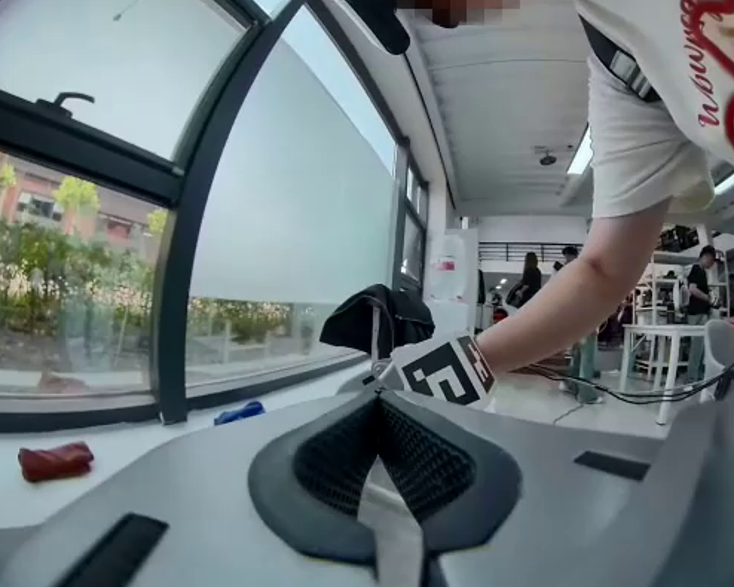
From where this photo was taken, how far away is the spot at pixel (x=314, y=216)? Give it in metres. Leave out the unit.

1.17

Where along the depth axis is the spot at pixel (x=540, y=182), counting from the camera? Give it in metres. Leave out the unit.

3.18

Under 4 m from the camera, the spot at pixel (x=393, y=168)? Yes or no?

yes

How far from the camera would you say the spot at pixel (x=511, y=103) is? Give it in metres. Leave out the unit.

1.78

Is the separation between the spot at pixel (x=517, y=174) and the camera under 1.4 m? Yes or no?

no

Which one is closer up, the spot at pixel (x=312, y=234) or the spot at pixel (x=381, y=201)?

spot at pixel (x=312, y=234)

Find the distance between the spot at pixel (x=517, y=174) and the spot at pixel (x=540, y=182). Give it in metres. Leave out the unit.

0.48

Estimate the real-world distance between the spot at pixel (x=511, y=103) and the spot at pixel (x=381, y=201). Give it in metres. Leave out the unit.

2.06

